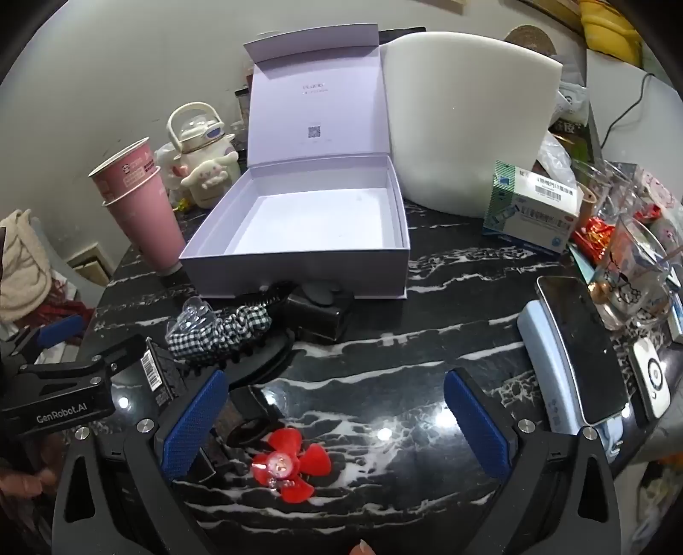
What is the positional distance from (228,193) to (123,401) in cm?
28.9

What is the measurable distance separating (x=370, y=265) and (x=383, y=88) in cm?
31.4

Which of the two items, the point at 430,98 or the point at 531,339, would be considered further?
the point at 430,98

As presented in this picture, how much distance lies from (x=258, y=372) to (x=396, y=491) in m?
0.136

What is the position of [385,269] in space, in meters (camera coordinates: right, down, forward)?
(0.041, -0.018, 0.219)

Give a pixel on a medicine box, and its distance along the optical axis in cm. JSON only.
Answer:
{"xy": [534, 209], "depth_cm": 23.1}

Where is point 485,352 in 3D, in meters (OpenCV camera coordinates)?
(0.126, 0.052, 0.194)

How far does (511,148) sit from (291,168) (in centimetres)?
31.1

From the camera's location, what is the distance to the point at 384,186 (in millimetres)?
380

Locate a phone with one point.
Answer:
[585, 346]

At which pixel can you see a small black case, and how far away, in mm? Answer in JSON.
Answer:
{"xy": [320, 311], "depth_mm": 197}

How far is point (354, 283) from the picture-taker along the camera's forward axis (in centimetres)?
23.5

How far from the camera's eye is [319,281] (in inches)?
8.60

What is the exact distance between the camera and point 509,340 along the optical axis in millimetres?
196

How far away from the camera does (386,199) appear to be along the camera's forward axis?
35.9 centimetres

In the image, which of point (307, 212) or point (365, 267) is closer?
point (365, 267)

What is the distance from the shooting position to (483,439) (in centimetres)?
6.9

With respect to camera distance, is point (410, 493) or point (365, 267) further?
point (365, 267)

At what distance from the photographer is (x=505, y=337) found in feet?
0.654

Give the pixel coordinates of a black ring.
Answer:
(248, 427)

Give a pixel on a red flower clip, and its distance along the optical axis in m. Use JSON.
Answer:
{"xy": [290, 465], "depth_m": 0.131}

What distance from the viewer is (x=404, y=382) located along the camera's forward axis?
0.188m

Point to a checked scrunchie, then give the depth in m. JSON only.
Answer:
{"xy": [222, 328], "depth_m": 0.192}
